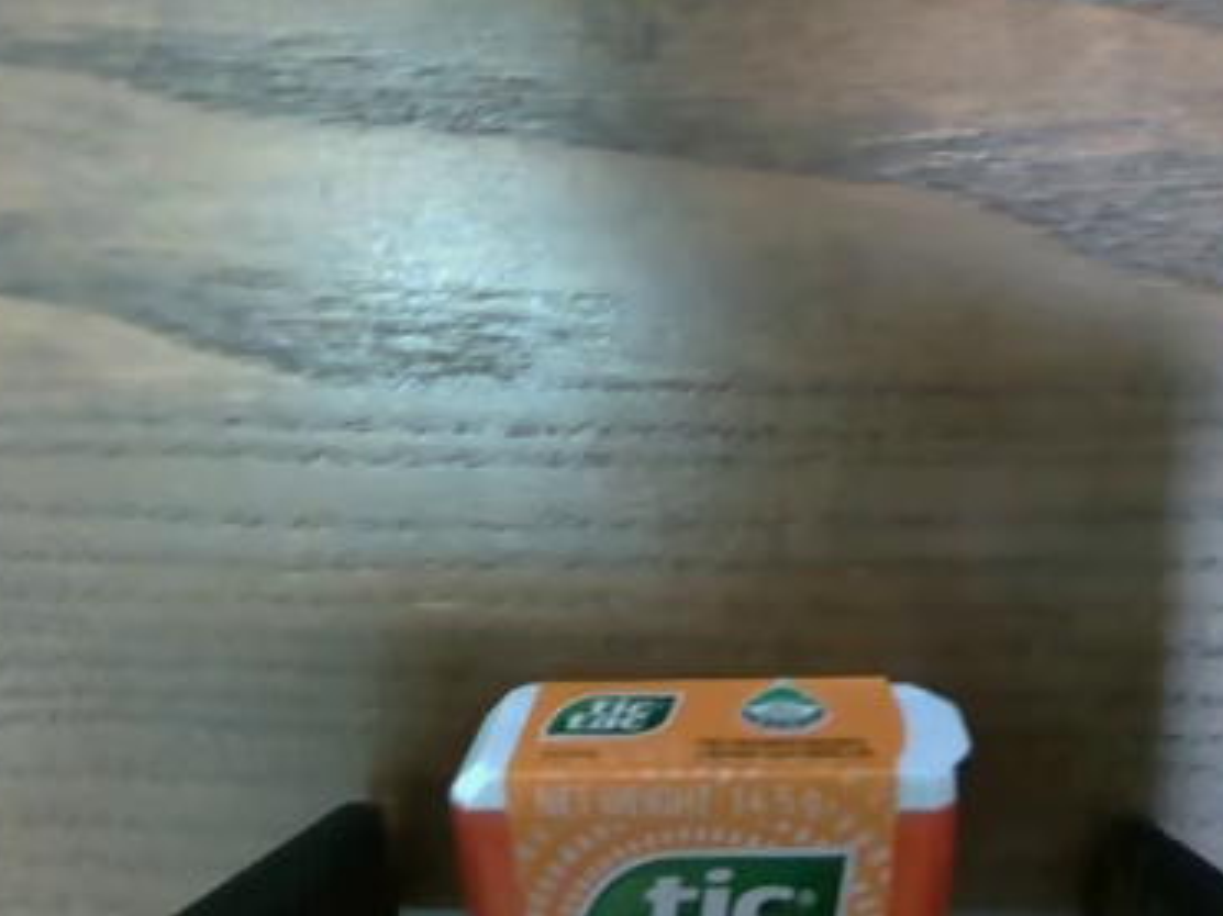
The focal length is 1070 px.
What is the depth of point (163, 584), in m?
0.088
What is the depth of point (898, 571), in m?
0.087
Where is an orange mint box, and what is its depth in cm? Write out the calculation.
Location: (700, 815)
Endpoints: (463, 878), (947, 878)
Apparent size = 947 - 463 = 484 px
Physical size: about 3.6 cm
Depth = focal length * physical size / apparent size = 1070 * 3.6 / 484 = 8.0 cm
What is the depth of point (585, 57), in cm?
7.6
